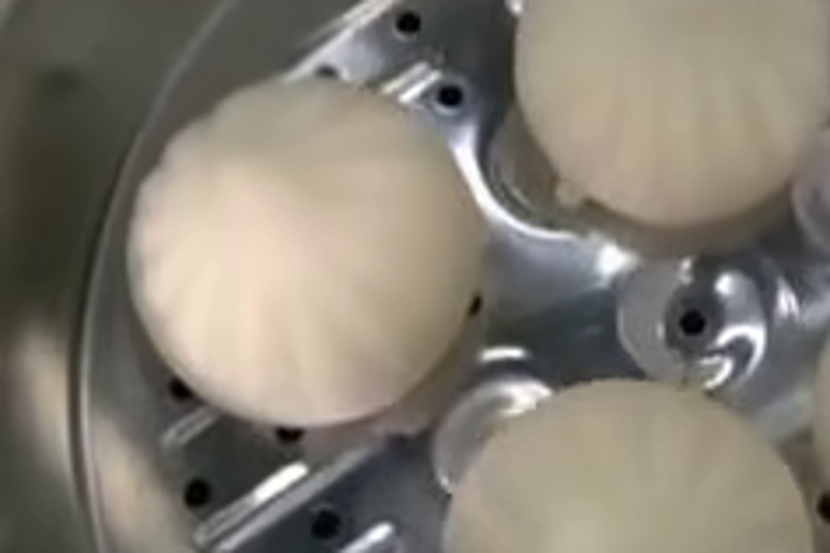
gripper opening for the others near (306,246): 2.9in
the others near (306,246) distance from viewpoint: 9.1in
